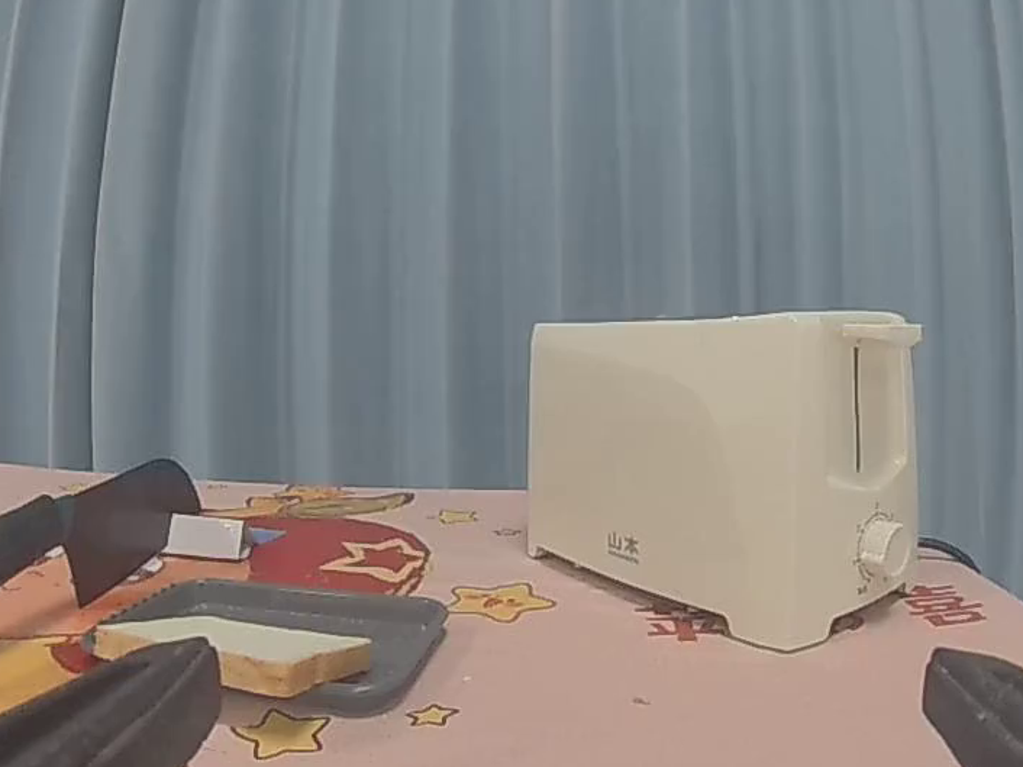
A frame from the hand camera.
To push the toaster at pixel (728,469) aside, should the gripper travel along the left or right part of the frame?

Right.

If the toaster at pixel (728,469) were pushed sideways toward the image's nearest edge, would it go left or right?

Right.

